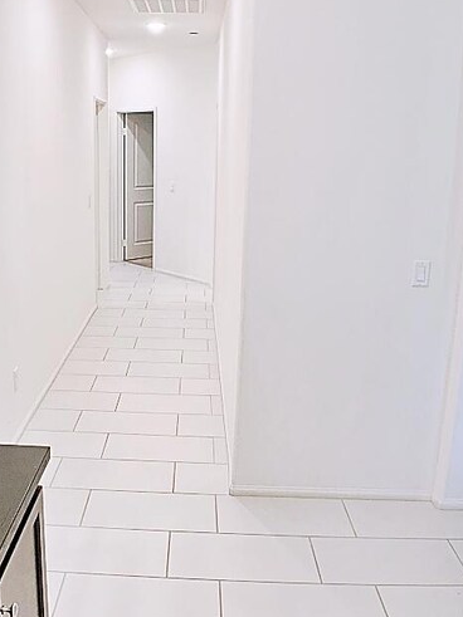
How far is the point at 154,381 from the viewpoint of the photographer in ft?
15.2

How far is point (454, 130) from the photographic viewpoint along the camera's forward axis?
2.92 metres

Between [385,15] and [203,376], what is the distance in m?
2.69

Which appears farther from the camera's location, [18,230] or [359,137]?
[18,230]

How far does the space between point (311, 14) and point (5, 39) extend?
144cm

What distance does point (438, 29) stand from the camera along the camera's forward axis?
282 centimetres

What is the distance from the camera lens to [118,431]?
150 inches

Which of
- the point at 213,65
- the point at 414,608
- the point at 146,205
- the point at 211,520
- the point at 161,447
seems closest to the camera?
the point at 414,608

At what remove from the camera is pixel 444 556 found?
287 centimetres

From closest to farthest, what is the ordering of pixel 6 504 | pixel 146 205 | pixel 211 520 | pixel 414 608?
pixel 6 504
pixel 414 608
pixel 211 520
pixel 146 205

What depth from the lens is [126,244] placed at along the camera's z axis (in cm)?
944

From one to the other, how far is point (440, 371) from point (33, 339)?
220 centimetres

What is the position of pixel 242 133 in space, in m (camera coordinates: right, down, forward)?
(0.05, -0.83, 3.31)

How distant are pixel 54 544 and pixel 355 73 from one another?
223cm

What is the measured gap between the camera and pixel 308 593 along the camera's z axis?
2.58m

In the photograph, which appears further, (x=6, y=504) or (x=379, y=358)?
(x=379, y=358)

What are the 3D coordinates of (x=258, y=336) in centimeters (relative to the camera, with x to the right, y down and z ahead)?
(11, 12, 309)

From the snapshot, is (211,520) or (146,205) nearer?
(211,520)

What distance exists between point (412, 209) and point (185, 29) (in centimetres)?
422

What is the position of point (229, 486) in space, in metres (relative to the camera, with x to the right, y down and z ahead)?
(-0.01, 0.82, 3.28)

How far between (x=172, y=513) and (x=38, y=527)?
1486 mm

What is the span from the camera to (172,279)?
8.18 metres

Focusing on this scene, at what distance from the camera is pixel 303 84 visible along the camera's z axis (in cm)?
283
